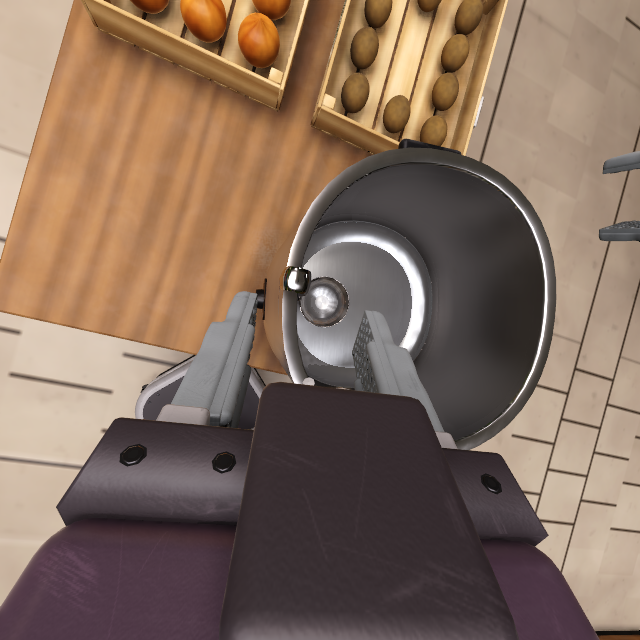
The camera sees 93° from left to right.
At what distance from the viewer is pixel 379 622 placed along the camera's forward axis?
3.0cm

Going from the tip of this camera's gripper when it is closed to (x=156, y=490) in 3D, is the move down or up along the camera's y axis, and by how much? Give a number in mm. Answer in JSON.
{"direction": "down", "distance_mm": 29}

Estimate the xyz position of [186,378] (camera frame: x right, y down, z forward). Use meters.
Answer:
(-0.041, 0.018, 0.093)

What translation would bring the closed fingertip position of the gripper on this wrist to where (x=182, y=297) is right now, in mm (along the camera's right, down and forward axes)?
(-237, -42, 379)

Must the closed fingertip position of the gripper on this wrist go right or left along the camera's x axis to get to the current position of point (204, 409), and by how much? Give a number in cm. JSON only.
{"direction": "left", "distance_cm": 2.5}

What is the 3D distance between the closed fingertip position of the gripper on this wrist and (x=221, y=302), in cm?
43.4

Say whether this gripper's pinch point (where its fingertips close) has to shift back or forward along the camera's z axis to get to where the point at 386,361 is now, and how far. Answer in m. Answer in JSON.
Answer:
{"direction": "back", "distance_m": 0.038}

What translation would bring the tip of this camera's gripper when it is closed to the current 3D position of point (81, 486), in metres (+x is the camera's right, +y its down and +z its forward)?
(-0.036, 0.028, -0.104)

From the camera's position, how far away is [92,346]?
115.1cm

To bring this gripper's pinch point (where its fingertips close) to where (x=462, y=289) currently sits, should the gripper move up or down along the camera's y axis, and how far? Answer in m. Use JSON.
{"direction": "up", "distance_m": 0.052}

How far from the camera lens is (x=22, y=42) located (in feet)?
3.41

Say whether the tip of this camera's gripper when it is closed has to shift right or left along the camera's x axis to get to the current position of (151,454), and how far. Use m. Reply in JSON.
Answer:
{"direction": "left", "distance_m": 0.028}

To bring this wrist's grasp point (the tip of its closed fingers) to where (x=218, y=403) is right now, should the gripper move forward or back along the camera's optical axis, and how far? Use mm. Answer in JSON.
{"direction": "back", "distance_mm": 70}

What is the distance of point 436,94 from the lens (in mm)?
598

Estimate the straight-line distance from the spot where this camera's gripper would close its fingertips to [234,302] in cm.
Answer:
4.0

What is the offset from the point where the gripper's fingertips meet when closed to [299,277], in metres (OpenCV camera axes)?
(-0.010, -0.036, 0.081)

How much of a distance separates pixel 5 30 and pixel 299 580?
1.77 meters

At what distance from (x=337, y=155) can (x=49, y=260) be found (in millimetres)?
529

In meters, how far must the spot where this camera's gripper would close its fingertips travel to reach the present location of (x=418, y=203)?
0.34

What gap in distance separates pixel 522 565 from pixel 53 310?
64.1cm
